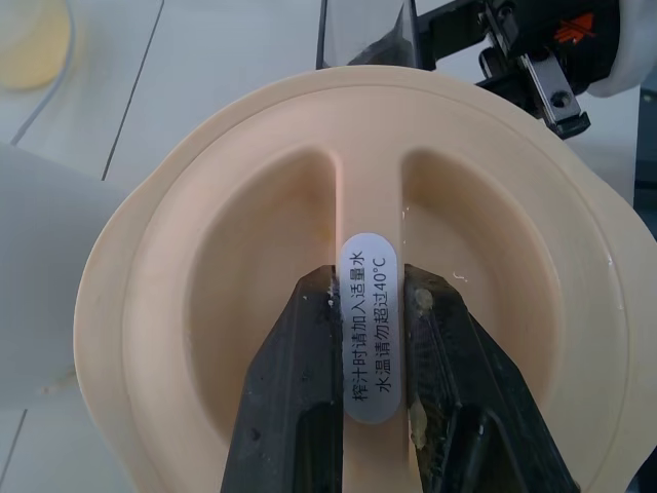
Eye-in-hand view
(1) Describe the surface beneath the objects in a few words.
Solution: A pale surface with dark seams
(2) Between the cream lid @ <226, 267> and the point at <592, 278>, what's the distance, in cm?
Solution: 8.9 cm
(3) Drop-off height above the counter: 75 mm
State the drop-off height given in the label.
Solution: The drop-off height is 75 mm above the counter.
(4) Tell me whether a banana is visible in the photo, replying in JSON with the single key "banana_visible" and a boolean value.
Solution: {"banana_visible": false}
(5) Is it the point at <400, 379> or the cream lid @ <226, 267> that's closer to the camera?
Solution: the point at <400, 379>
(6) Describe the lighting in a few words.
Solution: Fairly even, soft lighting
